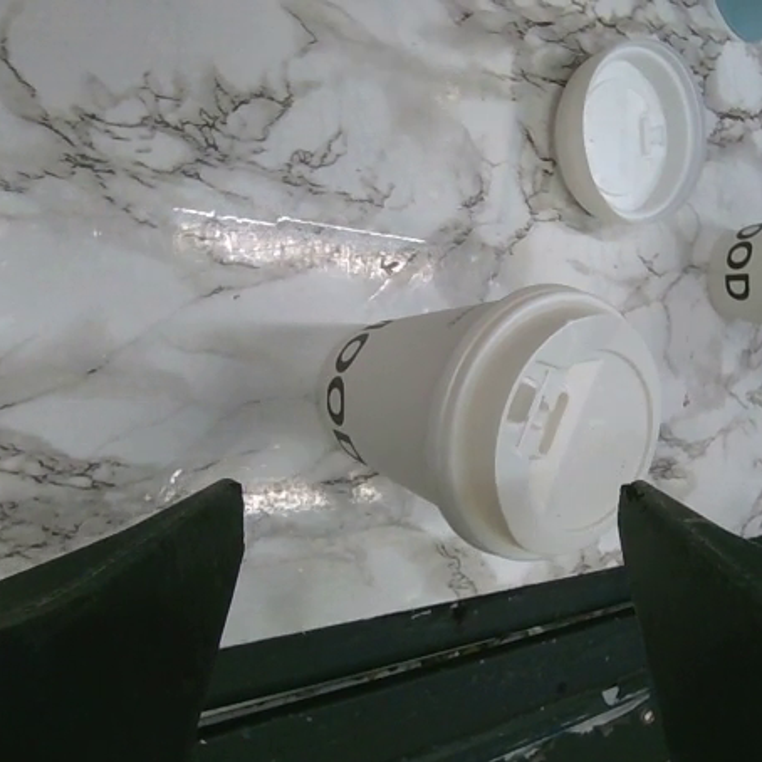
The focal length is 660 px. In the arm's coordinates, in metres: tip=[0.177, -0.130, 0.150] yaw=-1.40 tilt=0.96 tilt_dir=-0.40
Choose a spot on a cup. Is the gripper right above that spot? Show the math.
Cup: at (509, 410)
Where the gripper would land: (224, 427)
Error right in the picture ≈ 0.035 m
Error up in the picture ≈ 0.015 m
Picture right, in the arm's axes = (cos(yaw), sin(yaw)) = (cos(-1.40), sin(-1.40)) = (0.170, -0.985)
Picture up, in the arm's axes = (-sin(yaw), cos(yaw)) = (0.985, 0.170)
Move = error right × picture right + error up × picture up = 0.035 × (0.170, -0.985) + 0.015 × (0.985, 0.170) = (0.021, -0.032) m
Target = tip + move = (0.177, -0.130) + (0.021, -0.032) = (0.198, -0.162) m
Distance to move = √(0.021² + (-0.032)²) = 0.038 m
Lined up (within 0.02 m)? 0.038 ≥ 0.02, so no
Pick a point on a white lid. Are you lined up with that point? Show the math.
White lid: at (628, 118)
Where the gripper would land: (224, 427)
Error right in the picture ≈ 0.210 m
Error up in the picture ≈ 0.152 m
Picture right, in the arm's axes = (cos(yaw), sin(yaw)) = (cos(-1.40), sin(-1.40)) = (0.170, -0.985)
Picture up, in the arm's axes = (-sin(yaw), cos(yaw)) = (0.985, 0.170)
Move = error right × picture right + error up × picture up = 0.210 × (0.170, -0.985) + 0.152 × (0.985, 0.170) = (0.185, -0.181) m
Target = tip + move = (0.177, -0.130) + (0.185, -0.181) = (0.362, -0.311) m
Distance to move = √(0.185² + (-0.181)²) = 0.259 m
Lined up (within 0.02 m)? 0.259 ≥ 0.02, so no
